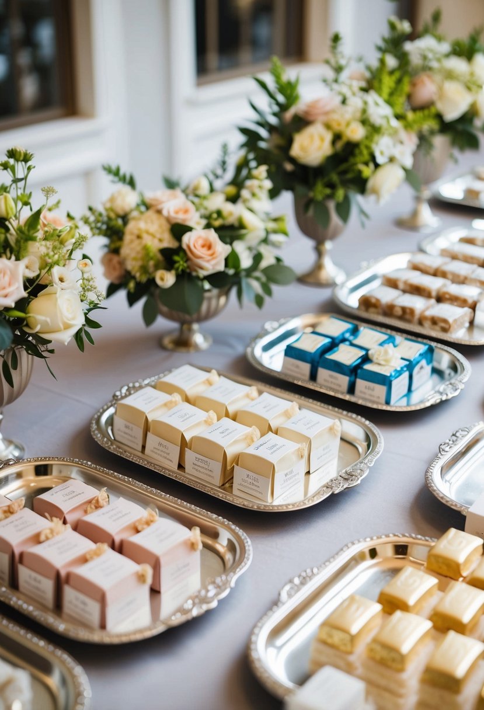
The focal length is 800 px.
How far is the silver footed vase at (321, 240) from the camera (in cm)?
190.7
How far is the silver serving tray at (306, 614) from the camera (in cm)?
95.4
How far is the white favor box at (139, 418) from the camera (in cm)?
124.3
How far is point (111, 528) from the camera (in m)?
0.982
